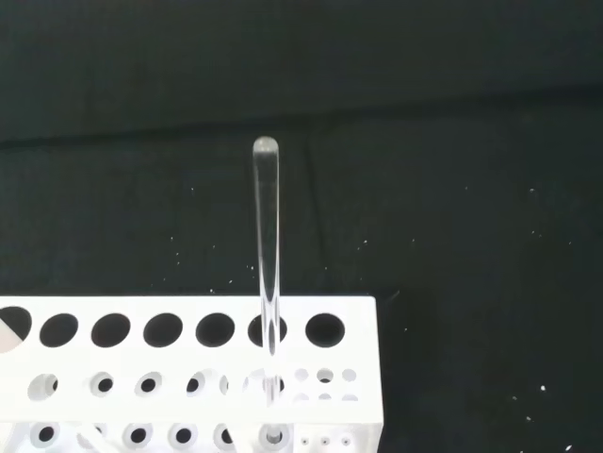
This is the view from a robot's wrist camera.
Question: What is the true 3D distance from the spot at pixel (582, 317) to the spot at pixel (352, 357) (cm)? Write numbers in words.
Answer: Twenty centimetres

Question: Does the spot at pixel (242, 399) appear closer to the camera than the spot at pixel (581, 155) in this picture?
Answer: Yes

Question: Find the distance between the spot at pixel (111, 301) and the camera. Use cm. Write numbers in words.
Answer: Thirty-three centimetres

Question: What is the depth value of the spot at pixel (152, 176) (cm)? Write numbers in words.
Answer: Fifty centimetres

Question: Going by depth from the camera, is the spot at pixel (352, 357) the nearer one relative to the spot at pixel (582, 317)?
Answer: Yes

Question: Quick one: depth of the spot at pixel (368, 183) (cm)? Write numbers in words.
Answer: Forty-nine centimetres

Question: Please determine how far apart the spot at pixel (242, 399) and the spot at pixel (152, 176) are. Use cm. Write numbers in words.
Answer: Twenty-six centimetres

